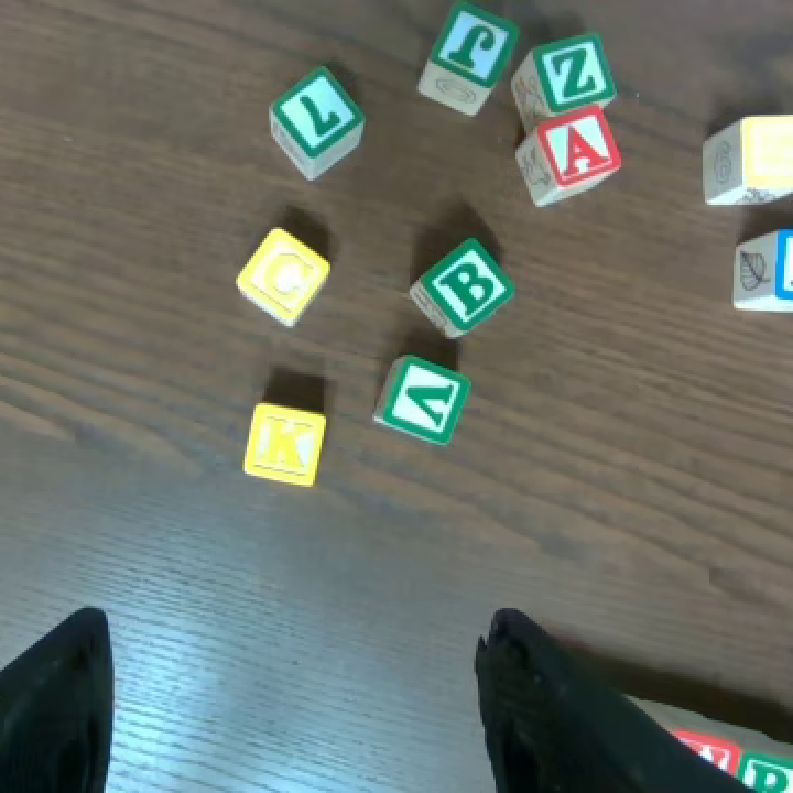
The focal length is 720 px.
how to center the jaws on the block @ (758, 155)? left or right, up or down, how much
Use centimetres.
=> Right by 19.8 centimetres, up by 3.2 centimetres.
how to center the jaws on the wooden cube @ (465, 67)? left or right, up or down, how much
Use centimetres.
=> Right by 7.4 centimetres, up by 6.5 centimetres.
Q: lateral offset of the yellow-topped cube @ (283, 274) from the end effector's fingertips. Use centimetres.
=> Left by 0.3 centimetres.
